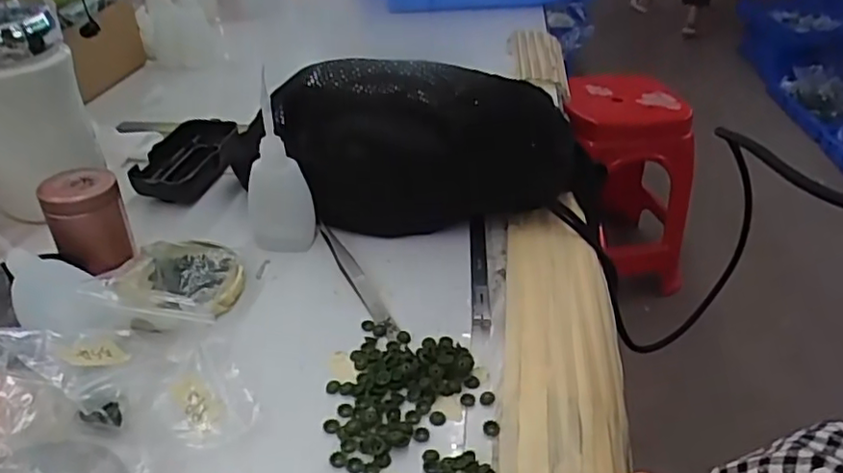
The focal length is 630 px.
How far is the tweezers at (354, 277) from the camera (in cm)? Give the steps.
Edges: (320, 222), (393, 332)
Real size across the line of sight ≈ 8.8 cm
Size in pixels = √((393 - 320)² + (332 - 222)²) = 132 px
Depth = focal length × real size / size in pixels = 630 × 8.8 / 132 = 42.0 cm
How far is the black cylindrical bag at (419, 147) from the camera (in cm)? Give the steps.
Edges: (288, 154), (587, 154)
Real size across the line of sight ≈ 22.3 cm
Size in pixels = 587 - 288 = 299 px
Depth = focal length × real size / size in pixels = 630 × 22.3 / 299 = 47.0 cm
